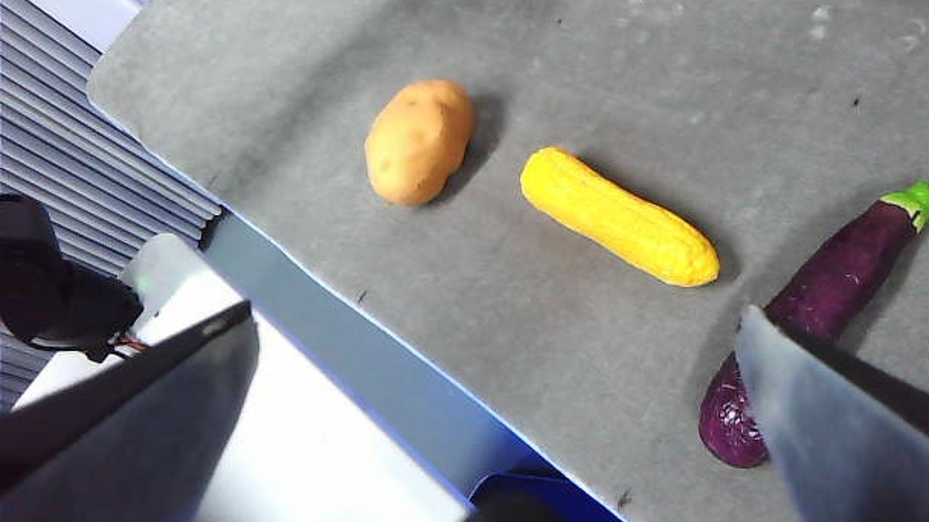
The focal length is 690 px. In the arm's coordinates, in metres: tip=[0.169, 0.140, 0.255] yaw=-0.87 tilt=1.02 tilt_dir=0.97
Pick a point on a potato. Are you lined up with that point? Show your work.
Potato: at (420, 141)
Spot straight below the gripper: (696, 515)
Offset right in the image: about -0.135 m
Offset up in the image: about 0.218 m
Image right, in the arm's axes = (cos(yaw), sin(yaw)) = (cos(-0.87), sin(-0.87)) = (0.645, -0.764)
Image up, in the arm's axes = (-sin(yaw), cos(yaw)) = (0.764, 0.645)
Move = offset right * image right + offset up * image up = -0.135 * (0.645, -0.764) + 0.218 * (0.764, 0.645) = (0.079, 0.244) m
Target = tip + move = (0.169, 0.140) + (0.079, 0.244) = (0.248, 0.384) m
Length of the move = sqrt(0.079^2 + 0.244^2) = 0.256 m
Lined up (within 0.02 m)? 0.256 >= 0.02, so no
